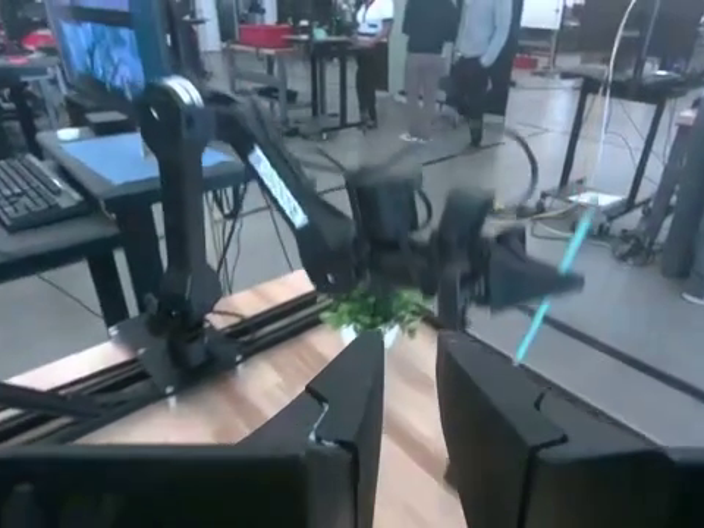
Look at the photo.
camera-to-point (38,308) distance: 2.37 m
farther target (point (0,267), point (627,377)): Point (627,377)
distance from camera to point (449,99): 5.07 m
range delta point (65,288) minus point (192,437): 1.90 m
point (222,25) depth from viewpoint: 4.99 m
